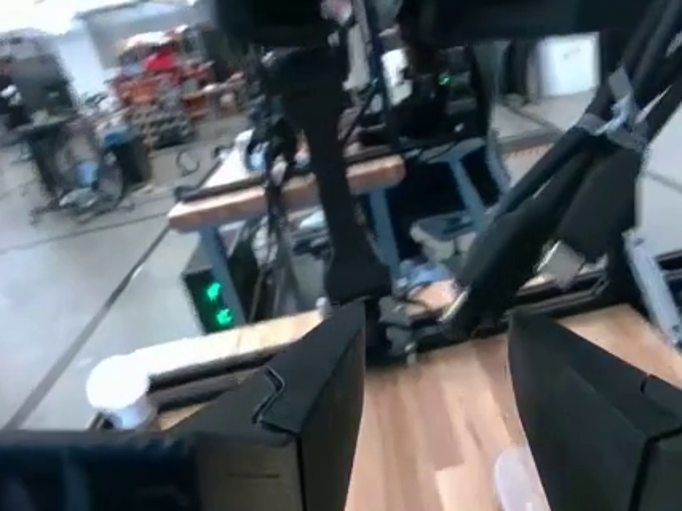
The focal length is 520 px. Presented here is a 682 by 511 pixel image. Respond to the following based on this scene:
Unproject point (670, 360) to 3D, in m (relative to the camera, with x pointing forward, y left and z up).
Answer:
(0.577, -0.392, -0.125)

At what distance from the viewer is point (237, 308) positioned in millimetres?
2003

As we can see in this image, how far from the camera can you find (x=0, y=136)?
19.135ft

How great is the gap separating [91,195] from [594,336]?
605.4 cm

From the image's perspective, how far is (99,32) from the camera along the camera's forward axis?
219.51 inches

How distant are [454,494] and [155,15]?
612.2cm

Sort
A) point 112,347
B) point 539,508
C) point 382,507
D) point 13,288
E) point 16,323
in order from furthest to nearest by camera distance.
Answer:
point 13,288 → point 16,323 → point 112,347 → point 382,507 → point 539,508

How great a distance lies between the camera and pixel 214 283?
2194mm

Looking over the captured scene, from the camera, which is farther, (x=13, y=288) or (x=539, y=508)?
(x=13, y=288)

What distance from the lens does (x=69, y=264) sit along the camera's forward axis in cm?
451.4

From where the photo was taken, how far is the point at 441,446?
1.820ft

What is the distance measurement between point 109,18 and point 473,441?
6.197 m

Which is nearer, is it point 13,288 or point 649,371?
point 649,371

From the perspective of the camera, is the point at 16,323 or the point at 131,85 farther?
the point at 131,85

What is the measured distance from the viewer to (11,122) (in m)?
5.621

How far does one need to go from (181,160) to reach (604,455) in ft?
20.752

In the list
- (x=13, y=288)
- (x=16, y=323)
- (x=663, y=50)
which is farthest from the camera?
(x=13, y=288)

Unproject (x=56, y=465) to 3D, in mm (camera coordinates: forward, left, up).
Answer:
(37, 19, -14)

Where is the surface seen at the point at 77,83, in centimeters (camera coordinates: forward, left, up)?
(565.8, 272.9, 179.6)

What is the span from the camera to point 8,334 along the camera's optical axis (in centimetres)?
349.2

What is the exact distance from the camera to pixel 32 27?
18.088 feet

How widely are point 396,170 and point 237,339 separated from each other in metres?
1.029

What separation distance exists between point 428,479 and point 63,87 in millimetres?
6169
